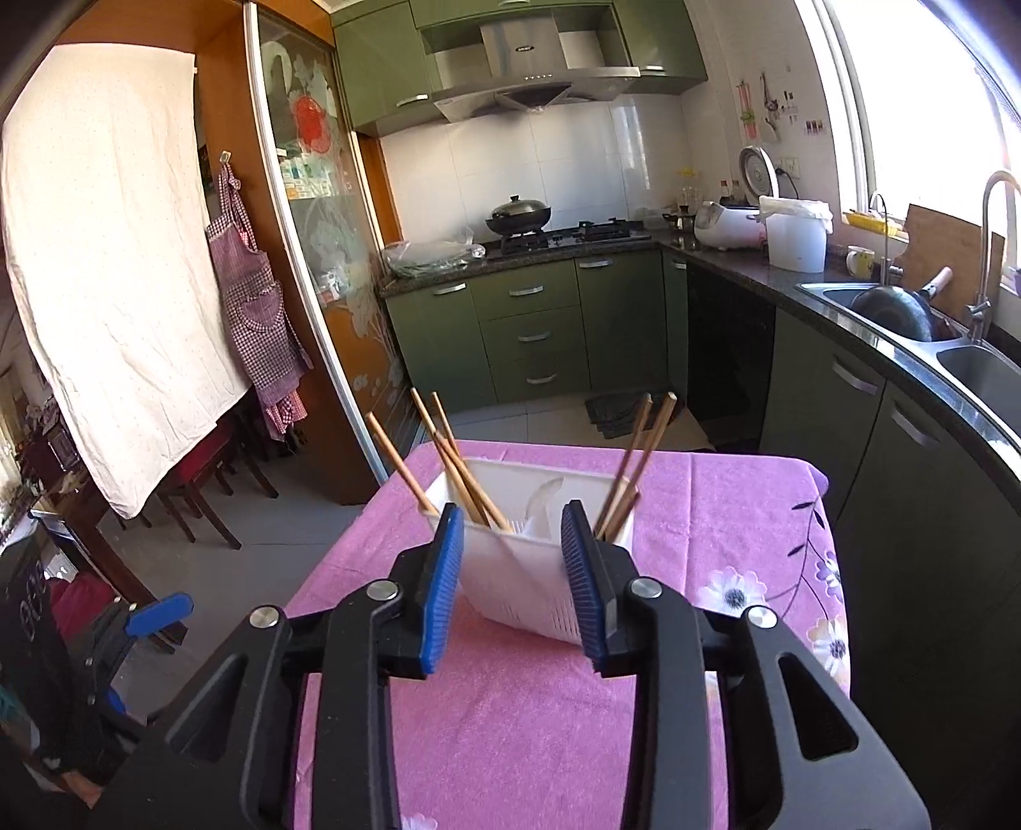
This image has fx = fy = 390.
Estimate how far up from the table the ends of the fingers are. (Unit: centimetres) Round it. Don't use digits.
twenty-four centimetres
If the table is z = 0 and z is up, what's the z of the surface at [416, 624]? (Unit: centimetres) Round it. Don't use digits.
twenty-six centimetres
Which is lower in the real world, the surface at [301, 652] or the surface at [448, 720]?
the surface at [448, 720]
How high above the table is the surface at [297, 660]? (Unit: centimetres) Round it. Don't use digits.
twenty-seven centimetres
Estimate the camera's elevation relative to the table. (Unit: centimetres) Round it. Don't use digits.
thirty-three centimetres
